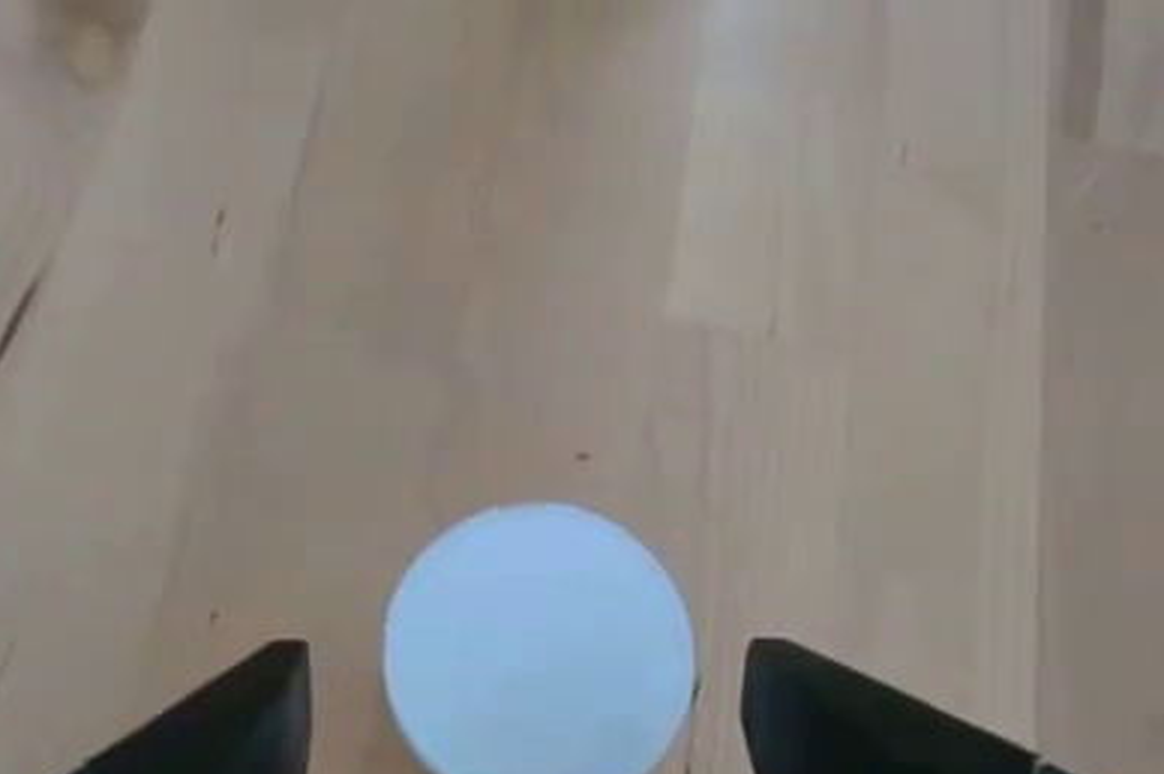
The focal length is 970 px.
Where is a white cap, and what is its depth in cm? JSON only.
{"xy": [538, 655], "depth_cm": 13.6}
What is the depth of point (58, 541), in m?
0.204
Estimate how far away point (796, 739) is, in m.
0.097
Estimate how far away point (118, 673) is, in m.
0.196
